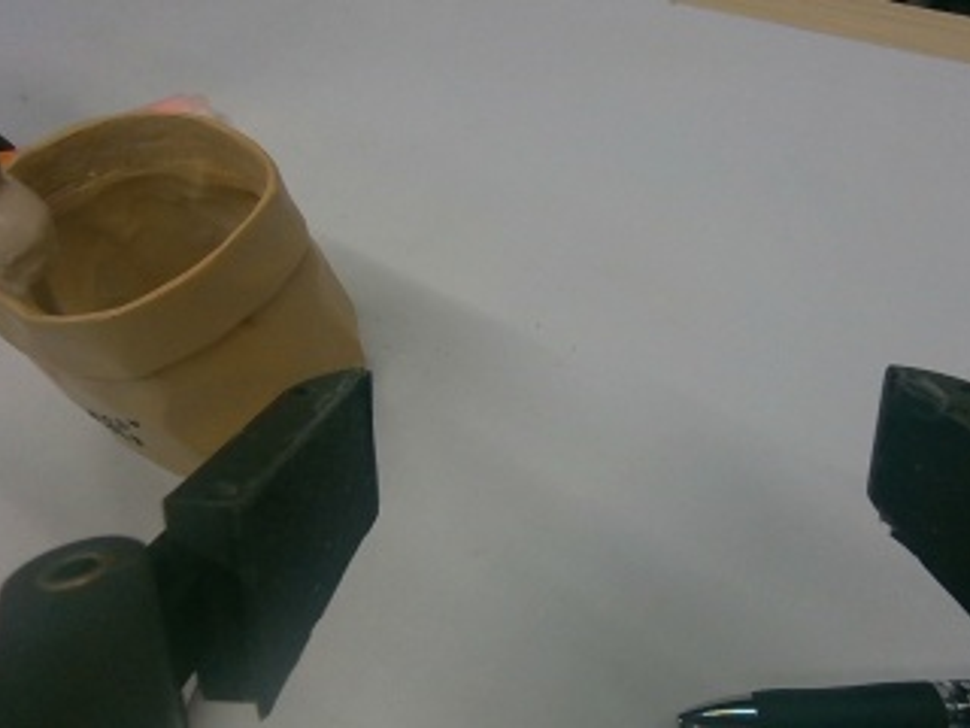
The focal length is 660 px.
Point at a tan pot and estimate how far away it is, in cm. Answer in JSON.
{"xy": [186, 310], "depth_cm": 13.5}
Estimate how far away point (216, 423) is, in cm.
15.9
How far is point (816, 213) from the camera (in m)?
0.243
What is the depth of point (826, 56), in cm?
30.9
